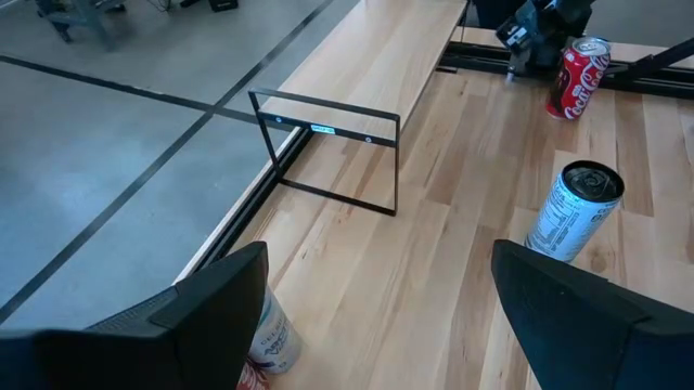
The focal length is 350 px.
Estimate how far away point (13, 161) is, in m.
2.010
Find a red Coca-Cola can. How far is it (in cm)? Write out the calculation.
Pixel: (587, 54)
Endpoints: (560, 71), (597, 86)
Size in pixels = sqrt((597 - 560)^2 + (86 - 71)^2) = 40 px
Actual size ≈ 6.2 cm
Depth = focal length * actual size / size in pixels = 350 * 6.2 / 40 = 54.2 cm
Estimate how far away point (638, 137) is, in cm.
58.0
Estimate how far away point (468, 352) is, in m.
0.393
